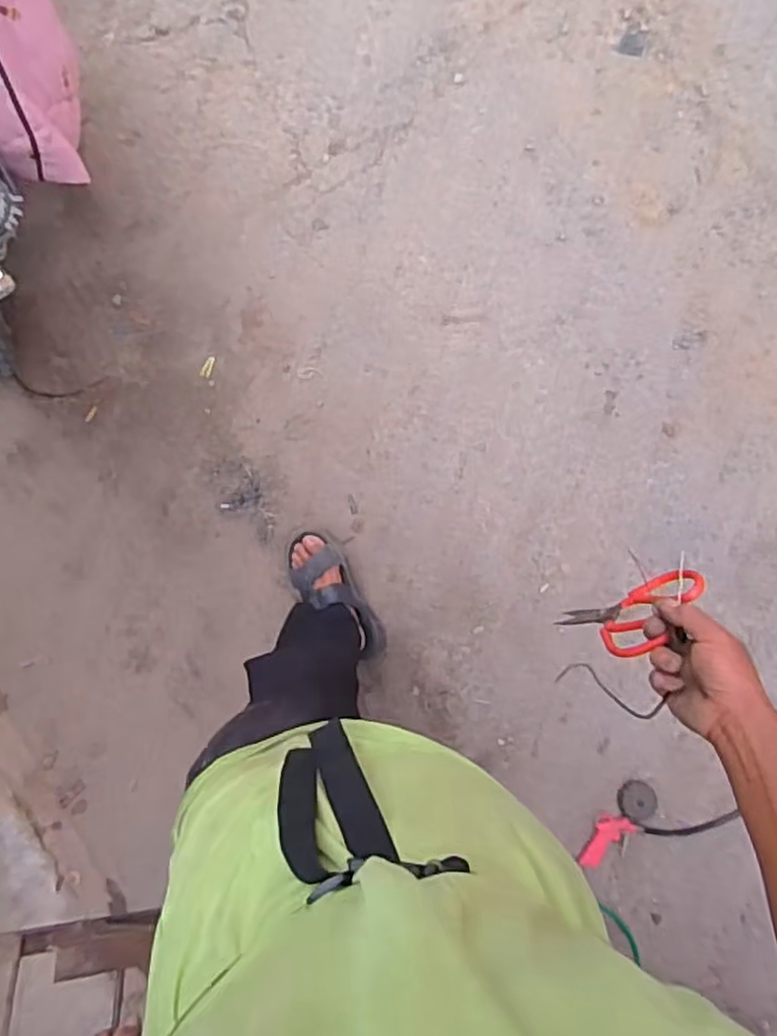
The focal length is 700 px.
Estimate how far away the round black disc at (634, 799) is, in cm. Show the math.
Opposite edges: (638, 779), (638, 825)
Actual size ≈ 9.4 cm
Size in the image = 825 - 779 = 46 px
Depth = focal length * actual size / size in the image = 700 * 9.4 / 46 = 143.0 cm
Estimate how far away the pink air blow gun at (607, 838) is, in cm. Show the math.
Opposite edges: (578, 864), (628, 819)
Actual size ≈ 13.7 cm
Size in the image = sqrt((628 - 578)^2 + (864 - 819)^2) = 67 px
Depth = focal length * actual size / size in the image = 700 * 13.7 / 67 = 143.1 cm
